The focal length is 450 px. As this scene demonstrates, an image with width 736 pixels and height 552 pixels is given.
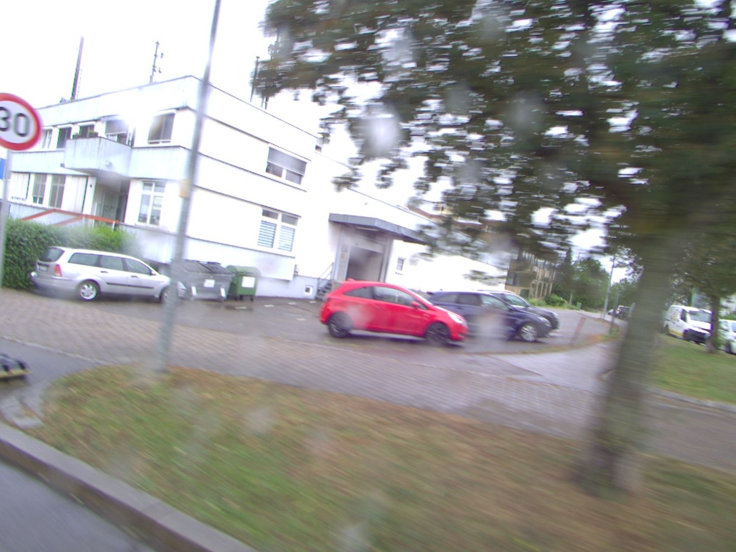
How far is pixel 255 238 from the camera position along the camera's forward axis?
70.4 feet

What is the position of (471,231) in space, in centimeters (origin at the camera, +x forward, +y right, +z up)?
(462, 106, 43)

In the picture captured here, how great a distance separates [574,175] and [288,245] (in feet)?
83.2

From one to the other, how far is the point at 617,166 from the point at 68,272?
14.3m

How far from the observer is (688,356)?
1372 centimetres

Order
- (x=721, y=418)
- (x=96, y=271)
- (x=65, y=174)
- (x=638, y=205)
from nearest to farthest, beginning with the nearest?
(x=638, y=205) < (x=721, y=418) < (x=96, y=271) < (x=65, y=174)

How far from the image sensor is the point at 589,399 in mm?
7121

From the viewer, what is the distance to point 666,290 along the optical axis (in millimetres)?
3259

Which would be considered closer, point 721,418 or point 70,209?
point 721,418

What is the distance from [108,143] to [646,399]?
22.0m

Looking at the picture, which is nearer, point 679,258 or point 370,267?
point 679,258

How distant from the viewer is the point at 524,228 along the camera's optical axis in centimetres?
487

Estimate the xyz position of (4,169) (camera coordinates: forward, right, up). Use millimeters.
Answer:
(38070, -30078, 8422)

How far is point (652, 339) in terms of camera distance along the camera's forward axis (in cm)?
324

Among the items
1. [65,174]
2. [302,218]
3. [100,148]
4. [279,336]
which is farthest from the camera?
[65,174]

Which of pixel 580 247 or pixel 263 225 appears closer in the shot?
pixel 580 247

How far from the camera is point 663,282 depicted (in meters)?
3.27

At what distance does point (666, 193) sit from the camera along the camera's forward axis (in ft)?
10.6

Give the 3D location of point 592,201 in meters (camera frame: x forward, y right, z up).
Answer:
(4.28, 2.12, 0.67)

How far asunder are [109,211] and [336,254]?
39.0 feet

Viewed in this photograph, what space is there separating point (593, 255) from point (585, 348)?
10194 mm

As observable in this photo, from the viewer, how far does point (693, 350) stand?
16.0m

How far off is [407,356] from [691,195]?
645 centimetres
